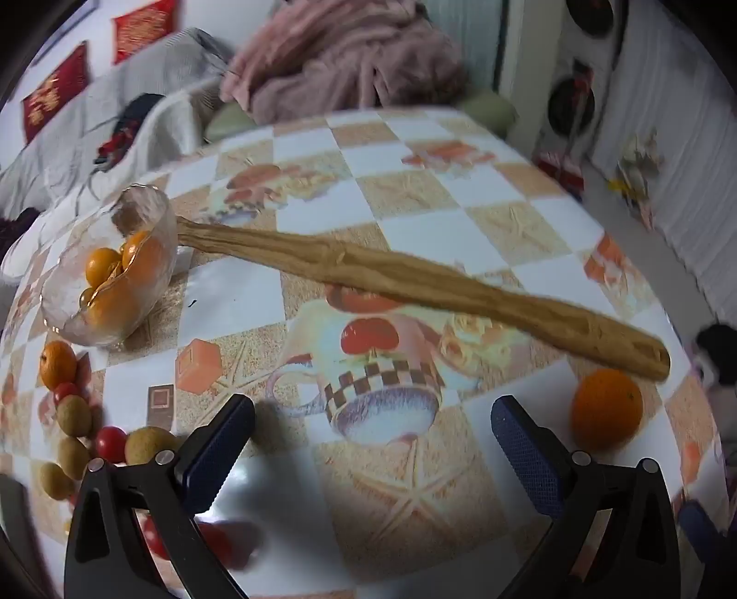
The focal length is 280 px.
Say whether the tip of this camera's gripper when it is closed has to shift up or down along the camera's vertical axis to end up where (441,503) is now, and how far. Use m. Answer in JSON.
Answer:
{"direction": "down", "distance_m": 0.038}

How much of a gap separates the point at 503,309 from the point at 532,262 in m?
0.059

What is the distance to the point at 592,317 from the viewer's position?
0.125 meters

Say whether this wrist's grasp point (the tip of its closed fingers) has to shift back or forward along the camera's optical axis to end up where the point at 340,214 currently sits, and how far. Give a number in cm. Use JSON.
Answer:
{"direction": "forward", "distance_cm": 5.7}

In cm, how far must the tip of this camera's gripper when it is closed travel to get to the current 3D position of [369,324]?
3.1

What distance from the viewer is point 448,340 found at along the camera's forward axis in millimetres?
131

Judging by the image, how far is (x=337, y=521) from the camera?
87 mm

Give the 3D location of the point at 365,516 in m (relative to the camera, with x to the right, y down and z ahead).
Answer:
(-0.002, 0.077, 0.088)

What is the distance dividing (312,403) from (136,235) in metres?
0.158

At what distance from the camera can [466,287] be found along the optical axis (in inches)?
5.38

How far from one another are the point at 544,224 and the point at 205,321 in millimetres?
241

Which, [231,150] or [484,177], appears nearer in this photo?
[484,177]

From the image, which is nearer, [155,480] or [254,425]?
[155,480]

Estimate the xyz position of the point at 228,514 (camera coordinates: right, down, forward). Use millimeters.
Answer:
(-59, 83, 85)

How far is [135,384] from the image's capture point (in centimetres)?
11.6

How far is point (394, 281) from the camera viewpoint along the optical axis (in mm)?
140

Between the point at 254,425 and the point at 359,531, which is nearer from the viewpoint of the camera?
the point at 359,531

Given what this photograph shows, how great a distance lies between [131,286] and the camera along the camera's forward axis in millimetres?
108

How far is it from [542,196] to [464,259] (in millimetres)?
126

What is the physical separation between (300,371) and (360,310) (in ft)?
0.138

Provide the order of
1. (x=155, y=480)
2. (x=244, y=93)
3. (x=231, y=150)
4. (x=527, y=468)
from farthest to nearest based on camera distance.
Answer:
(x=244, y=93) → (x=231, y=150) → (x=527, y=468) → (x=155, y=480)

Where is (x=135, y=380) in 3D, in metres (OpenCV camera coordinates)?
(-0.134, 0.038, 0.117)

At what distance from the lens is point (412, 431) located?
0.353 ft

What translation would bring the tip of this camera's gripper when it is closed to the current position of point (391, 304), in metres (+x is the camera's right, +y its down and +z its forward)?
(0.010, -0.040, 0.013)

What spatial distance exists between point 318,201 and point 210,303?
0.354 feet

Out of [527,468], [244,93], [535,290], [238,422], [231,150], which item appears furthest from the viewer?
[244,93]

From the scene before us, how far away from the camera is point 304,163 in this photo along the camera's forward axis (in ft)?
0.766
